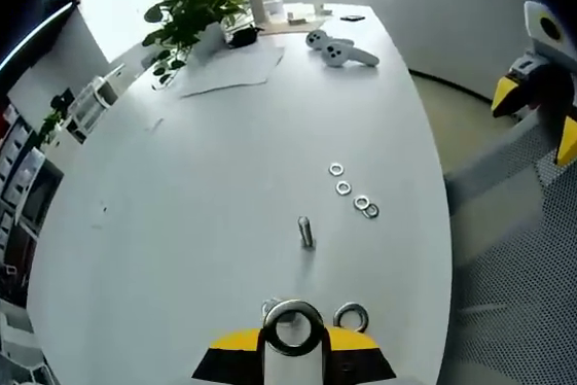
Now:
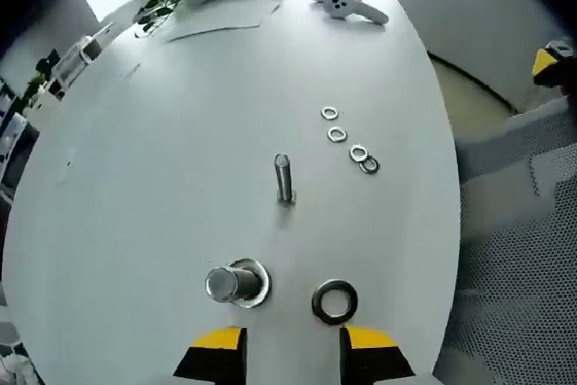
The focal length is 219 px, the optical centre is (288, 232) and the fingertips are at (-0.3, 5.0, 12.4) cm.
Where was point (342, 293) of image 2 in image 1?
[356, 313]
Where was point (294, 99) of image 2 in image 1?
[305, 158]
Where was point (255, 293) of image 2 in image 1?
[291, 318]
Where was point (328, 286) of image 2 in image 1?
[345, 308]
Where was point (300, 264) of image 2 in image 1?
[323, 294]
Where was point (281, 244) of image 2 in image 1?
[308, 280]
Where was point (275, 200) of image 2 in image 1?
[299, 246]
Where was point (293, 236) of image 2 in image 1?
[317, 273]
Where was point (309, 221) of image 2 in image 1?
[328, 261]
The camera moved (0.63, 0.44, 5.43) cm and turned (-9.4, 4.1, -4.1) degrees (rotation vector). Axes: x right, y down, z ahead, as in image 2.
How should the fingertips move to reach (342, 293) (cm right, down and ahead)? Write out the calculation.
Same point in image 1: (356, 313)
Lens distortion: too large to triangulate
Estimated depth ≈ 16.4 cm
Right of the camera ≈ 4.3 cm
Down from the camera ≈ 4.8 cm
From the fingertips = (right, down, depth) - fingertips = (4.3, 4.8, 16.4) - (-0.3, 5.0, 12.4) = (4.6, -0.2, 4.0) cm
Between the fingers? no
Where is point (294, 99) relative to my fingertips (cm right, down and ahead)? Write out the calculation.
Same point in image 1: (305, 158)
Lens distortion: too large to triangulate
Estimated depth ≈ 21.0 cm
Right of the camera ≈ 0.6 cm
Down from the camera ≈ -14.8 cm
From the fingertips = (right, down, depth) - fingertips = (0.6, -14.8, 21.0) - (-0.3, 5.0, 12.4) = (0.9, -19.8, 8.6) cm
Between the fingers? no
